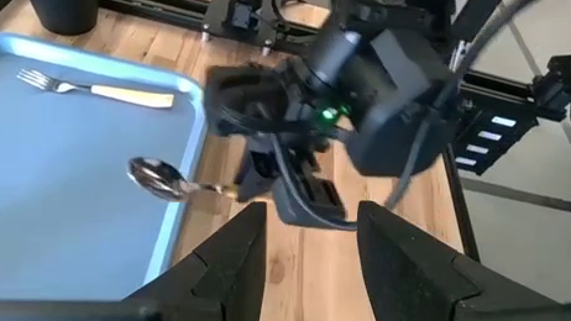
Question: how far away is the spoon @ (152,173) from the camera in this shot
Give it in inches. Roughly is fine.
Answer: 14in

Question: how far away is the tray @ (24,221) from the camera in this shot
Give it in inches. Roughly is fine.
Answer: 17in

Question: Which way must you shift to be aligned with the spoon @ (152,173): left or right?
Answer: left

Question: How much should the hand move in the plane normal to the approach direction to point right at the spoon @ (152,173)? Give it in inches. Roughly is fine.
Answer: 5in to the left / 3in down

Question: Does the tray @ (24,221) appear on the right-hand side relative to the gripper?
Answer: no

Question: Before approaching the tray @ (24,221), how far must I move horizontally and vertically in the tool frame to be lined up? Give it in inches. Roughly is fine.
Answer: 11in to the left / 6in down

